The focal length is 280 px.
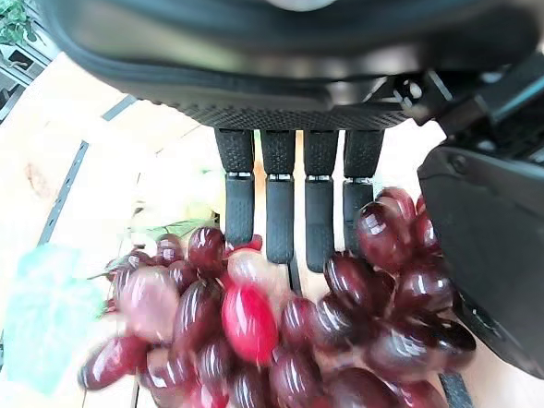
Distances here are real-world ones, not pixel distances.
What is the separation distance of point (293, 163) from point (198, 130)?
0.785 ft

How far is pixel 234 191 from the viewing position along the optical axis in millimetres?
131

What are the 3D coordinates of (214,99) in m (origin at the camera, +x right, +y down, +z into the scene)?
(-0.013, -0.024, 0.065)

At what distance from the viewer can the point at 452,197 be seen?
62 millimetres

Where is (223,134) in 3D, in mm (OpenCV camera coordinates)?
(-19, -28, 114)

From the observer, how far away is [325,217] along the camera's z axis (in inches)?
4.91

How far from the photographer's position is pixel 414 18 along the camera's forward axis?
0.135 ft

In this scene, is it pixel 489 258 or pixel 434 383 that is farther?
pixel 434 383

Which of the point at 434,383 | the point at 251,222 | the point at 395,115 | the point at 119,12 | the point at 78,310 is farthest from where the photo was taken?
the point at 78,310

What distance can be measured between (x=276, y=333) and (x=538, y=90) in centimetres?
10.7

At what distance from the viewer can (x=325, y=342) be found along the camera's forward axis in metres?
0.10

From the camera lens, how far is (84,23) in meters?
0.05

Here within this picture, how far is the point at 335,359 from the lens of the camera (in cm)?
9.8

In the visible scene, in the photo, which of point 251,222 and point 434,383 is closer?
point 434,383

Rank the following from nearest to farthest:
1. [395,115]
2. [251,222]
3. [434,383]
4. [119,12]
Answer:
[119,12], [395,115], [434,383], [251,222]

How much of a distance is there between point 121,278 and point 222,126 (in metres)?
0.09

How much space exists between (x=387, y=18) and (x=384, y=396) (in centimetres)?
10.3

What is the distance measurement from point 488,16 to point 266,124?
0.06 meters

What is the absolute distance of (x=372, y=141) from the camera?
11.1 cm

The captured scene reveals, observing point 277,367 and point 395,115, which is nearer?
point 395,115

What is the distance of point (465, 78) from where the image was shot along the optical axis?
50mm

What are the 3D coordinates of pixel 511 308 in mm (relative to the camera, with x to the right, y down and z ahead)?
(59, 26, 64)

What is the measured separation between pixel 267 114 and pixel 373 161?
6.3 cm
